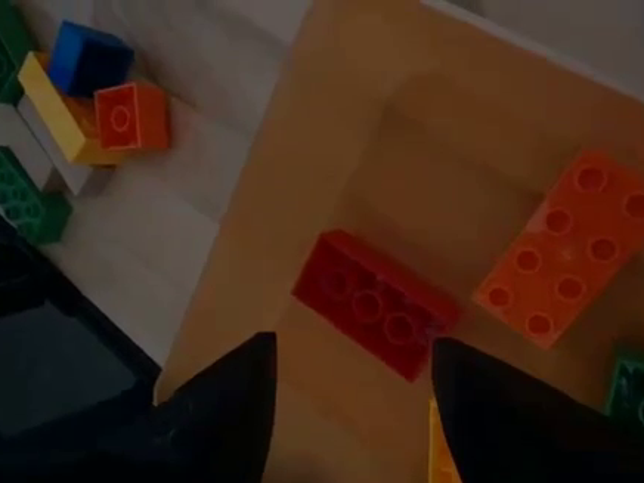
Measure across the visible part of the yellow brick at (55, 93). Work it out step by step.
Physical span: about 6.8 cm
Opposite edges: (31, 54), (100, 164)
Apparent span = sqrt((100 - 31)^2 + (164 - 54)^2) = 130 px
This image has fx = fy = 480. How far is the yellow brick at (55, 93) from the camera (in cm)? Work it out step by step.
Distance from the camera = focal length * physical span / apparent span = 480 * 6.8 / 130 = 25.1 cm
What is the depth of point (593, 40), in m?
0.165
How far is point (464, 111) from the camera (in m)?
0.189
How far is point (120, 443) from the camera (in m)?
0.059
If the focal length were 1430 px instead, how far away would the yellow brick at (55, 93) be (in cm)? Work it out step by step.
Distance from the camera = focal length * physical span / apparent span = 1430 * 6.8 / 130 = 74.8 cm
